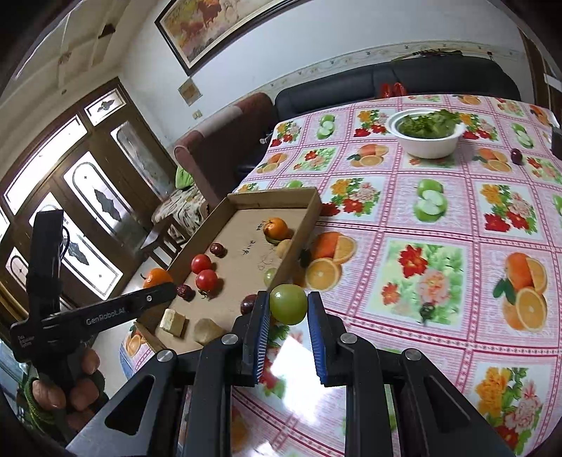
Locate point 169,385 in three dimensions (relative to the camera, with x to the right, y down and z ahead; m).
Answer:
(-0.040, 0.049, 0.054)

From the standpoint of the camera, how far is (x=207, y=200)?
1.513 metres

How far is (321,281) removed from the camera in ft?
0.781

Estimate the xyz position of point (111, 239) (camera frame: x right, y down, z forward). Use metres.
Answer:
(-2.383, -0.030, 2.232)

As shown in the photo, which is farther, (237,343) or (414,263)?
(414,263)

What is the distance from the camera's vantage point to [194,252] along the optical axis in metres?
0.364

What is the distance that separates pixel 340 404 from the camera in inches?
5.45

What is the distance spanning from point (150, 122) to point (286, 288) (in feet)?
12.128

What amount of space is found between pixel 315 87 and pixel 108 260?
312.0 centimetres

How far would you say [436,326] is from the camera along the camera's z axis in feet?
0.479

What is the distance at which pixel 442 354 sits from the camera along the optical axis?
127 millimetres

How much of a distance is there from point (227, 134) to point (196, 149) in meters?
0.287

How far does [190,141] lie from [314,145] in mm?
1043

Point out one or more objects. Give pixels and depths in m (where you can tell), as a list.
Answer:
- white wall (281, 52)
- bowl (426, 146): 0.255 m
- tablecloth (403, 218): 0.243 m
- framed painting (218, 25)

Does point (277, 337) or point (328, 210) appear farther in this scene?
point (328, 210)

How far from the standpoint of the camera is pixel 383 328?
0.562 ft

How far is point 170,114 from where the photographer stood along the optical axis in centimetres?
226.8

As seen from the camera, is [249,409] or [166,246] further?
[166,246]
